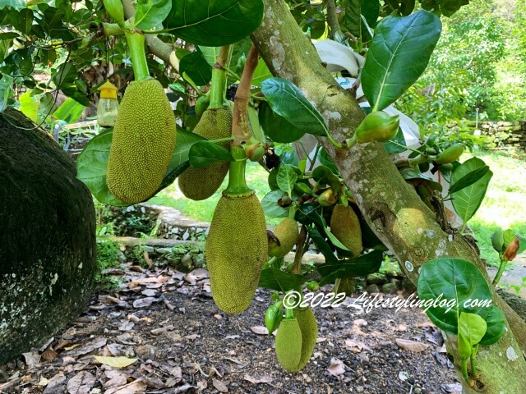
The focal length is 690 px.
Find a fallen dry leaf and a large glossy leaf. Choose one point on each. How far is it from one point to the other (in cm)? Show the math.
Fallen dry leaf: at (116, 361), depth ≈ 253.2 cm
Large glossy leaf: at (399, 56), depth ≈ 112.2 cm
Difference across the image ≈ 112.0 cm
Depth difference = 253.2 − 112.2 = 141.0 cm
Total distance = √(difference across the image² + depth difference²) = √(112.0² + 141.0²) = 180.1 cm
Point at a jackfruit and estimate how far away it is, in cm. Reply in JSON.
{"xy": [140, 143], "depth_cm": 107.0}
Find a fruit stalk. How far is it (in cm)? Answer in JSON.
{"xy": [243, 100], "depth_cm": 121.2}
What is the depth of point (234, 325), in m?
2.96
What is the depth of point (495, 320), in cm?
106.4
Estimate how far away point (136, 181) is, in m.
1.09
